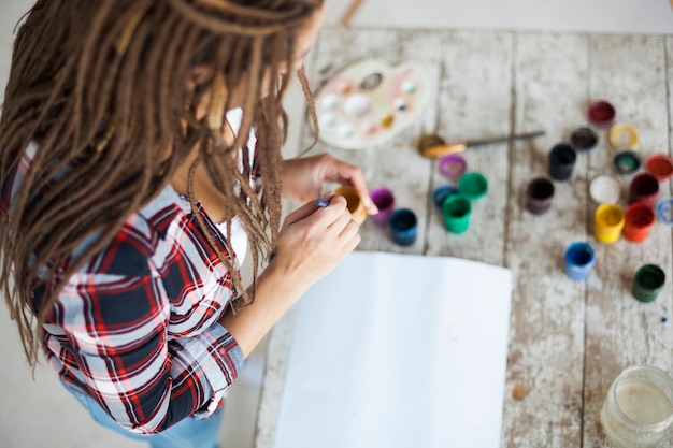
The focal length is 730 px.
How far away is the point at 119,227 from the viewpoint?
2.48 ft

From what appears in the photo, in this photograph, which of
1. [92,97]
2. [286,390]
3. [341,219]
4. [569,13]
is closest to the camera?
[92,97]

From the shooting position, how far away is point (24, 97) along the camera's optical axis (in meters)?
0.80

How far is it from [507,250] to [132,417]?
73cm

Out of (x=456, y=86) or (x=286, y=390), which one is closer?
(x=286, y=390)

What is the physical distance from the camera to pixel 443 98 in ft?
4.96

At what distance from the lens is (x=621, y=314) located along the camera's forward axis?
1231 millimetres

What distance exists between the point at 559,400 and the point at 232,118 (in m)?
0.68

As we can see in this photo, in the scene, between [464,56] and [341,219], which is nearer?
[341,219]

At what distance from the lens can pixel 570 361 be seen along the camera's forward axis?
47.3 inches

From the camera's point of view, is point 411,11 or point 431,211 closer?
point 431,211

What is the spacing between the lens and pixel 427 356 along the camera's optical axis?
4.04ft

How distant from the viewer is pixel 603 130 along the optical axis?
4.68ft

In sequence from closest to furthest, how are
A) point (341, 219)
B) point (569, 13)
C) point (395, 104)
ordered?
1. point (341, 219)
2. point (395, 104)
3. point (569, 13)

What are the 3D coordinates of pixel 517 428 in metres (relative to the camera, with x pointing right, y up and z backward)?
(0.29, -0.32, -1.16)

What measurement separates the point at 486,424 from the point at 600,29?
1098mm

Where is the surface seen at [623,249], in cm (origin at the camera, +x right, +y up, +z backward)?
(51, -5, -130)

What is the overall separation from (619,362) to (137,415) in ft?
2.51

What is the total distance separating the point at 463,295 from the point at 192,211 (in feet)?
1.93

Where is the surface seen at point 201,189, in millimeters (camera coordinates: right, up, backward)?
(-180, 46, -971)

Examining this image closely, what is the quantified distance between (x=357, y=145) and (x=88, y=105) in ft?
2.61

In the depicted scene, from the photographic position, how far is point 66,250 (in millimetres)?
767

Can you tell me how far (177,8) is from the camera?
65cm
